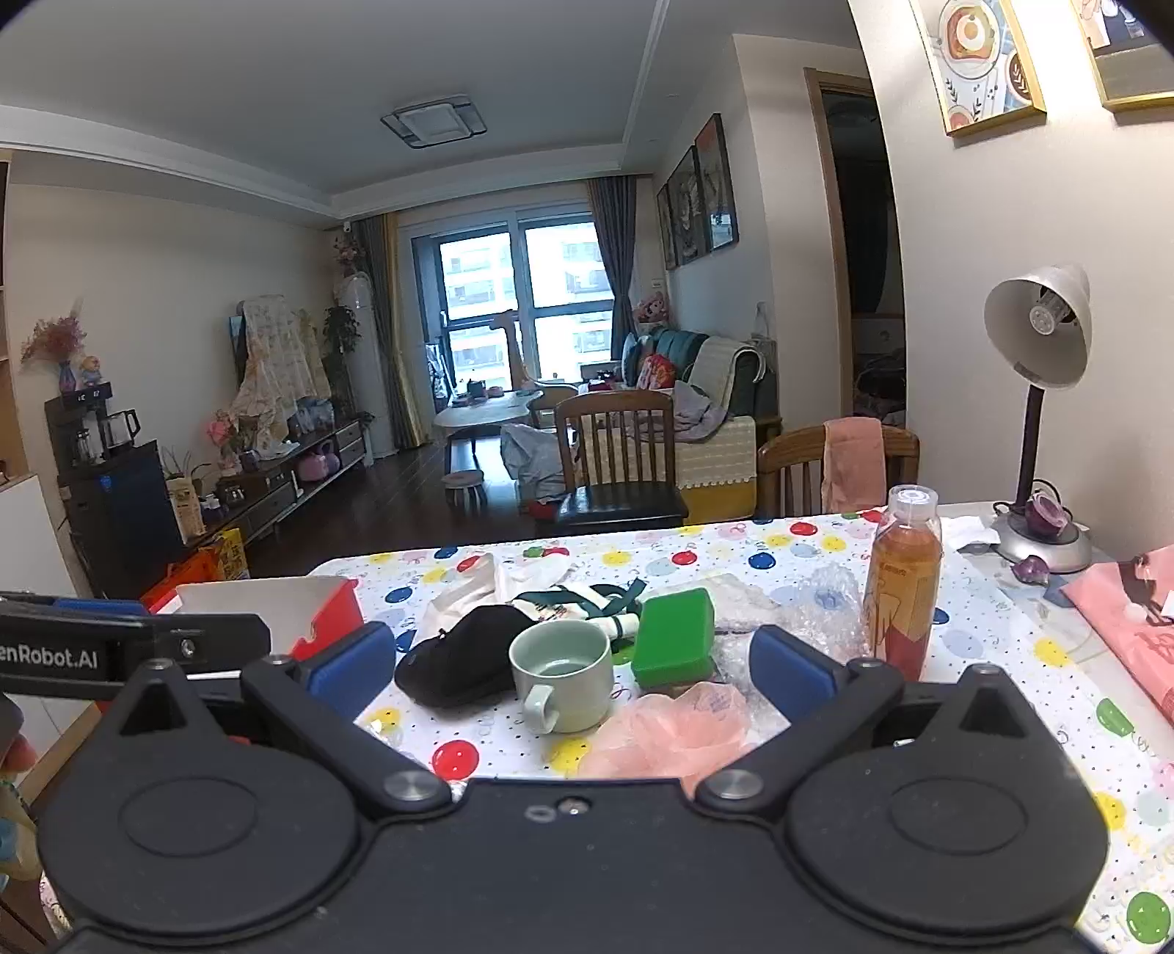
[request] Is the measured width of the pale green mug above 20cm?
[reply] No.
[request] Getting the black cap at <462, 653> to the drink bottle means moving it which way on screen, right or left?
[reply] Right.
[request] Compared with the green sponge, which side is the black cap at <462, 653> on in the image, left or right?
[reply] Left.
